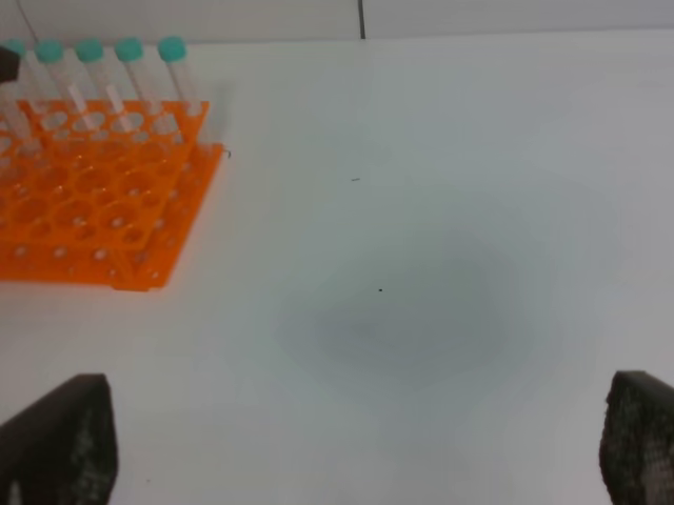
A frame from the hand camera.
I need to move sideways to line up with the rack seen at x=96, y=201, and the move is 18.9cm to the left.
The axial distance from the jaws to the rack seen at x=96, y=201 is 37.9cm.
